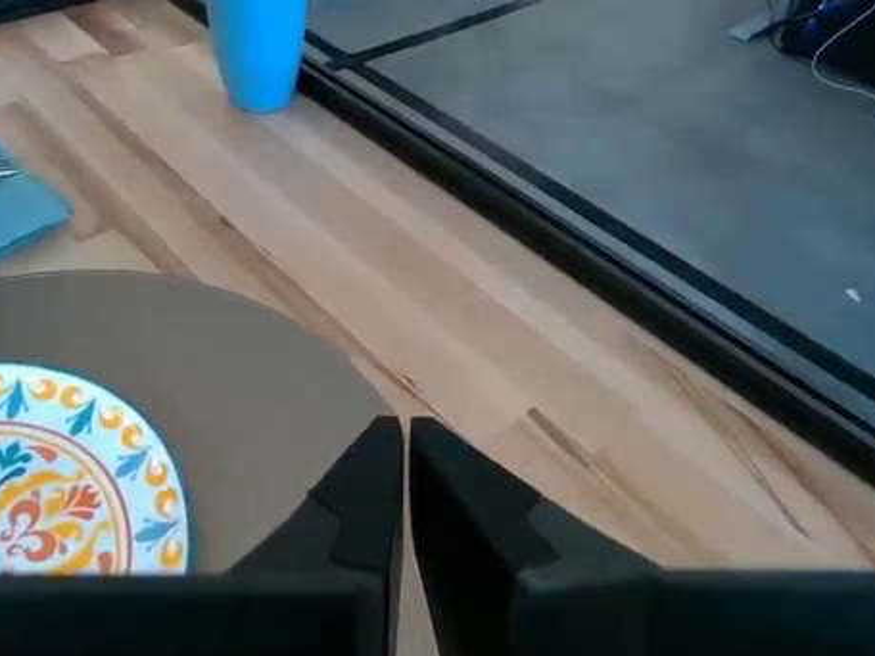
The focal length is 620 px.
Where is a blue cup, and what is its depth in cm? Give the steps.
Pixel: (267, 87)
Endpoints: (217, 56), (300, 56)
Span in pixels = 300 - 217 = 83 px
Actual span ~ 6.3 cm
Distance from the camera = focal length * actual span / span in pixels = 620 * 6.3 / 83 = 47.1 cm
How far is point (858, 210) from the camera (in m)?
1.93
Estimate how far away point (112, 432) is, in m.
0.29
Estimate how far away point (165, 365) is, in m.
0.33
